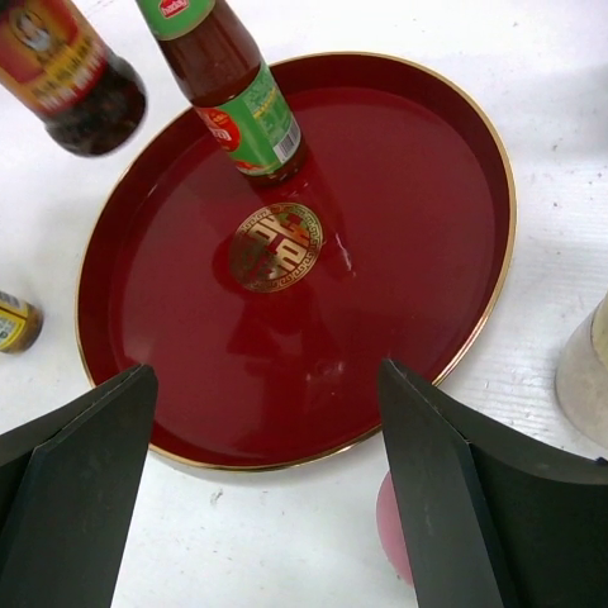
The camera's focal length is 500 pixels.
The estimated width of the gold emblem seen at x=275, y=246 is sixty-eight millimetres.
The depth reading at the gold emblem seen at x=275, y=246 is three hundred forty millimetres.
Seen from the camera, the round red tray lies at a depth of three hundred eight millimetres.
